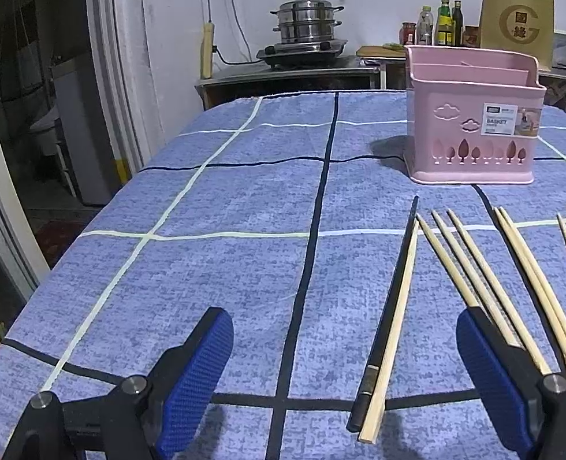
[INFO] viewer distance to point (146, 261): 30 centimetres
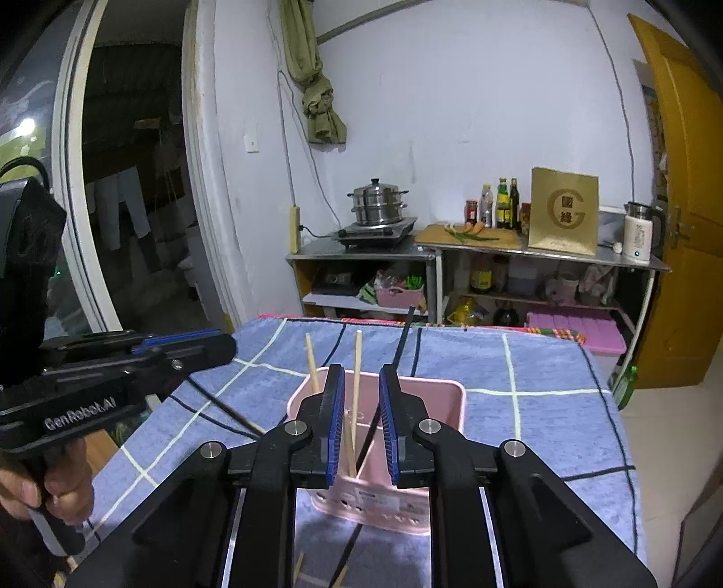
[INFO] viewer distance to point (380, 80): 121 centimetres
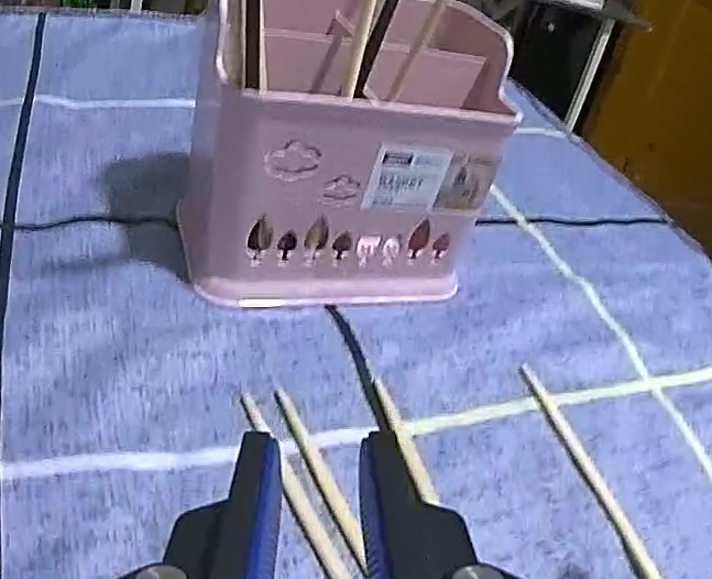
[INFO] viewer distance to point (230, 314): 32 centimetres
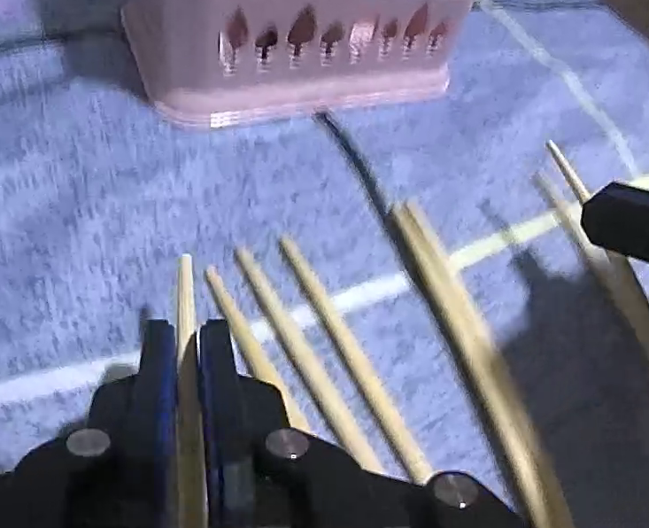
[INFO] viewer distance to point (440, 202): 21 centimetres
